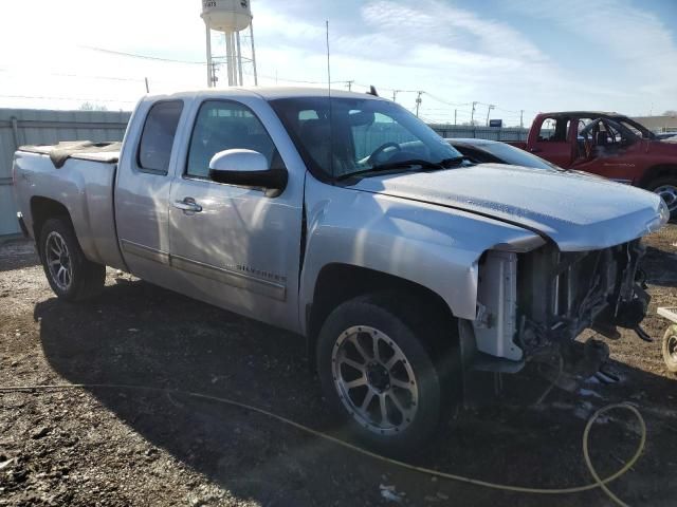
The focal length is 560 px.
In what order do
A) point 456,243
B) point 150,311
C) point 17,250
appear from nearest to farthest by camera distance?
point 456,243
point 150,311
point 17,250

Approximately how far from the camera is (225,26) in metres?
24.7

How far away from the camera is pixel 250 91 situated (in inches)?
144

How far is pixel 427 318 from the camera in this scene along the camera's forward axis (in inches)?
107

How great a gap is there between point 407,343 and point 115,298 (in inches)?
156

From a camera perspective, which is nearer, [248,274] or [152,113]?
[248,274]

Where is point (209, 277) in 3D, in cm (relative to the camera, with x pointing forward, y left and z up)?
(375, 87, -16)

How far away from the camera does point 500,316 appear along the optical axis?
2473 millimetres

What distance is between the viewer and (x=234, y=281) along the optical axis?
3562 millimetres

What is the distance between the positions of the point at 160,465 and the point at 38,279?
471cm

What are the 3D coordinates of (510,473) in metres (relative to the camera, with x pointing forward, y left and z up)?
(2.78, -0.86, -1.10)

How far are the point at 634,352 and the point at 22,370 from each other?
4.57 m

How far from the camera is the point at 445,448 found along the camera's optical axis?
299 cm

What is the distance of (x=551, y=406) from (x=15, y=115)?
389 inches

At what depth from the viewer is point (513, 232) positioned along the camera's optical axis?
2371mm

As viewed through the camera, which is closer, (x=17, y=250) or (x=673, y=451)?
(x=673, y=451)

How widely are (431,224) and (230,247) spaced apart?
1464 mm

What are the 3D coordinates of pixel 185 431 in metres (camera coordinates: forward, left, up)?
(3.19, 0.88, -1.02)

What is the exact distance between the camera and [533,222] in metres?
2.42

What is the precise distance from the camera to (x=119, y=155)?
4.62 meters

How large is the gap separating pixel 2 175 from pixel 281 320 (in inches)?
333

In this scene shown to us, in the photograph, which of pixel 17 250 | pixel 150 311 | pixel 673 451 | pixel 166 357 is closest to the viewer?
pixel 673 451

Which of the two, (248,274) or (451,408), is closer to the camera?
(451,408)
